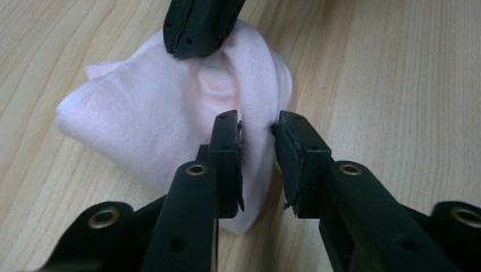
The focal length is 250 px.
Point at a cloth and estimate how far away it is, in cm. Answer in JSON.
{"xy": [141, 111], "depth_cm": 9.1}
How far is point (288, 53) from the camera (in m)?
0.136
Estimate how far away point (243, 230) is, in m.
0.101
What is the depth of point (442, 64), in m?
0.130
